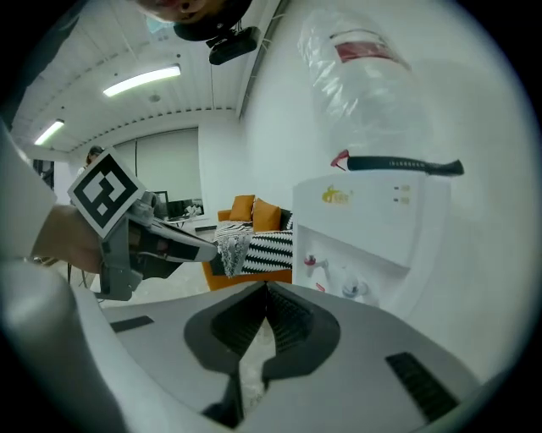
Tell me how far into the scene pixel [348, 248] sits, measured from the camera.
(A) 2.8 centimetres
(B) 21.2 centimetres
(C) 10.8 centimetres
(D) 5.5 centimetres
B
From the camera, how far is pixel [204, 107]?
(A) 206.1 centimetres
(B) 61.8 centimetres
(C) 112.9 centimetres
A
How far back from the lens is pixel [214, 111]?
(A) 1982.8 centimetres
(B) 948.3 centimetres
(C) 216.9 centimetres
(D) 453.5 centimetres
C
What's the range from the camera to pixel [337, 267]?
(A) 11.9 centimetres
(B) 24.1 centimetres
(C) 5.9 centimetres
B
What's the depth of pixel [229, 147] in this frame?
(A) 547.7 centimetres
(B) 360.2 centimetres
(C) 236.9 centimetres
C
distance from pixel [303, 259] to pixel [337, 267]?
(A) 23.0 centimetres
(B) 11.1 centimetres
(C) 16.0 centimetres
(D) 7.7 centimetres
B
distance camera pixel [357, 132]
(A) 5.1 centimetres
(B) 2.8 centimetres
(C) 17.5 centimetres
(D) 9.5 centimetres
C
